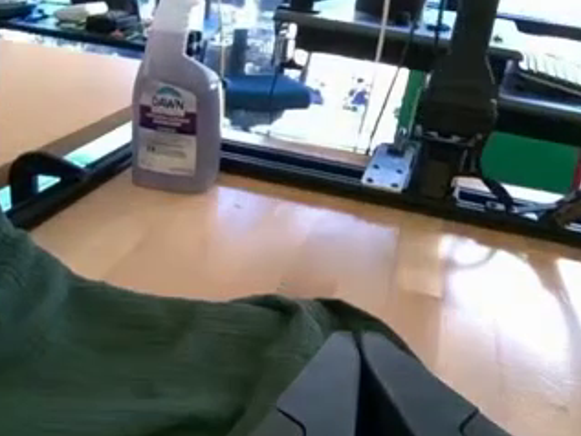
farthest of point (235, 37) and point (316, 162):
Point (235, 37)
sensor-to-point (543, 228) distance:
691 mm
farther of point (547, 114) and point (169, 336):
Point (547, 114)
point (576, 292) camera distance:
586 mm
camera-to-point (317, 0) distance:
1264 mm
